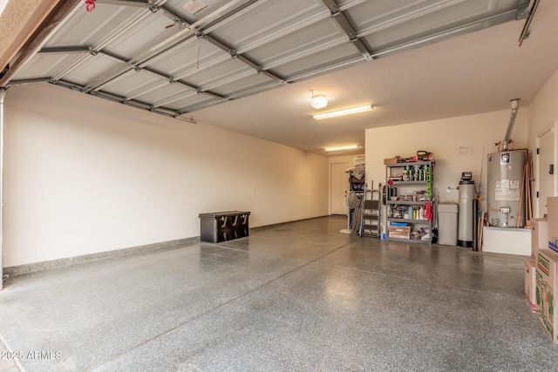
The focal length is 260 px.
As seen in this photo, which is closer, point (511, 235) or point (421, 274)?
point (421, 274)

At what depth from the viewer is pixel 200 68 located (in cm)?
337

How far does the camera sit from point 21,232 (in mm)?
3721

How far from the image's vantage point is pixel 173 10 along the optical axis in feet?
7.54

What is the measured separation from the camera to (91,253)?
14.5 ft

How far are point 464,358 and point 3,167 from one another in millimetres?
5539

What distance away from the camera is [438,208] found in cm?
577

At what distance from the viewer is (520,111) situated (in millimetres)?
5309

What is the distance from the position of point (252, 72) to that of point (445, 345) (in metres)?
3.57

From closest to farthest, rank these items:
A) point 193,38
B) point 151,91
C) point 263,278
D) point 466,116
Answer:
point 193,38, point 263,278, point 151,91, point 466,116

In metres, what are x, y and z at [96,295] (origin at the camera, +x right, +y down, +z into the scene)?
(-2.13, 1.28, 2.98)

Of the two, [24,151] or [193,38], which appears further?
[24,151]

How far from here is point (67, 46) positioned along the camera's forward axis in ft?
9.20

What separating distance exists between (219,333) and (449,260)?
4098 millimetres

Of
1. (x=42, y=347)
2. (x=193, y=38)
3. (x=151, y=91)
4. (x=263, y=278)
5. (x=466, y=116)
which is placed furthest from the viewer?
(x=466, y=116)

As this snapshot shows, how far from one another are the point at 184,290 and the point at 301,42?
321 centimetres

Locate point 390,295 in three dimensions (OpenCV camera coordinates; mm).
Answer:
(1273, 1258, 2930)

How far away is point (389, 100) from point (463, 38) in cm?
197

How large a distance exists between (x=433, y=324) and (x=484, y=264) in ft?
8.99

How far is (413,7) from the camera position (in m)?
2.26

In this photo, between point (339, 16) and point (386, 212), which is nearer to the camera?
point (339, 16)

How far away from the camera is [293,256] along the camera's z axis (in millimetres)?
4742

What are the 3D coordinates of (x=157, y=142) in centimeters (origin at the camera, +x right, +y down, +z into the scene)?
(-261, -94, 549)
